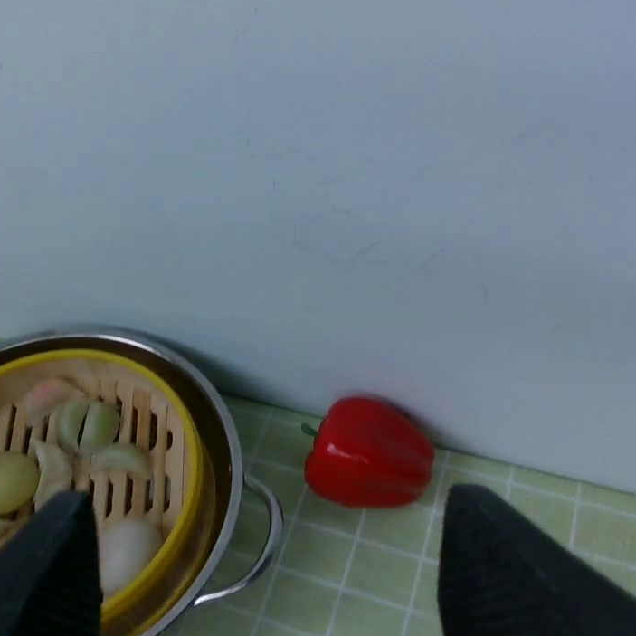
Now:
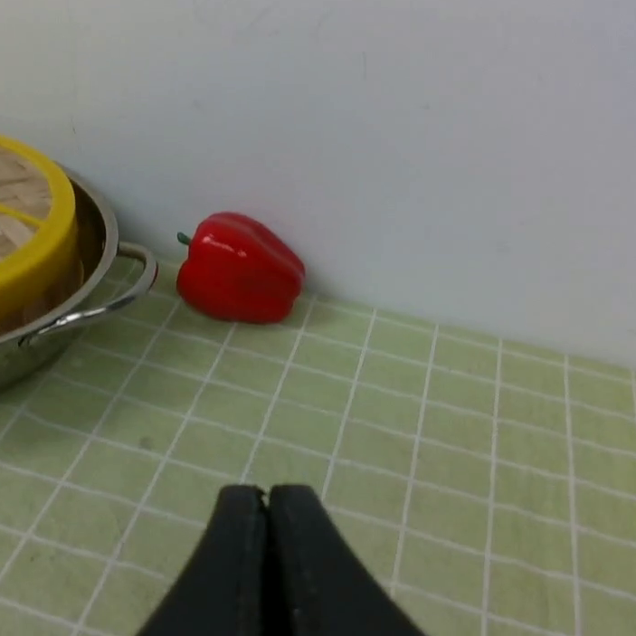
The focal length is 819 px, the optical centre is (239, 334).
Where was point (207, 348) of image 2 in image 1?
[340, 543]
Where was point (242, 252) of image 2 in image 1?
[365, 459]
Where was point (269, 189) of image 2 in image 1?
[390, 375]
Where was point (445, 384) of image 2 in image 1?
hidden
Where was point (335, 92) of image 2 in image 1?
[453, 314]
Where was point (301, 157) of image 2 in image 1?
[422, 356]
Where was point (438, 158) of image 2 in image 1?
[572, 369]
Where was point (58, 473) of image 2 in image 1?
out of view
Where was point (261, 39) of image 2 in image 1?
[368, 272]
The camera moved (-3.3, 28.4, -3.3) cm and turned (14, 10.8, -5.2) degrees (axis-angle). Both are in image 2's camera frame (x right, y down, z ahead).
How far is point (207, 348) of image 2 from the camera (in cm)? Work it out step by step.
Same point in image 1: (340, 543)
Lens distortion: small
Corrected for the turn = (340, 543) rotated by (-14, -10.8, 5.2) degrees = (156, 776)
Shift in y = 776 - 348 = 428 px
Pixels from centre = 776 - 334 = 442 px
Depth = (focal length * move down - pixels from centre * move ahead) / shift = (819 * 28.4 - 442 * (-3.3)) / 428 = (23259.6 - (-1458.6)) / 428 = 24718.2 / 428 = 57.8 cm
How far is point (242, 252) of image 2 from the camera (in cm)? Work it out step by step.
Same point in image 1: (365, 459)
Lens distortion: small
Corrected for the turn = (365, 459) rotated by (-14, -10.8, 5.2) degrees = (190, 679)
Shift in y = 679 - 252 = 427 px
Pixels from centre = 679 - 334 = 345 px
Depth = (focal length * move down - pixels from centre * move ahead) / shift = (819 * 28.4 - 345 * (-3.3)) / 427 = (23259.6 - (-1138.5)) / 427 = 24398.1 / 427 = 57.1 cm
